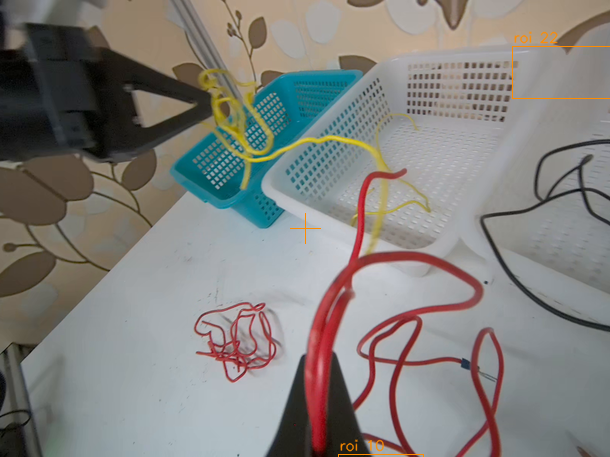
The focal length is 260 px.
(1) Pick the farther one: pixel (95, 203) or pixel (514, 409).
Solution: Pixel (95, 203)
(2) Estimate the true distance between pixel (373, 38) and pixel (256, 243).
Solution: About 40.0 centimeters
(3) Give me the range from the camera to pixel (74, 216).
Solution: About 57.7 centimeters
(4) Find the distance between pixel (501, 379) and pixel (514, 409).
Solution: About 2.0 centimeters
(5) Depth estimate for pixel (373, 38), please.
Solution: About 44.5 centimeters
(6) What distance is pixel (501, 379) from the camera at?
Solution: About 22.0 centimeters
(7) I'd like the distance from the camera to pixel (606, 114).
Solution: About 30.2 centimeters
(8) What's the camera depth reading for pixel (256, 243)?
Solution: About 44.9 centimeters
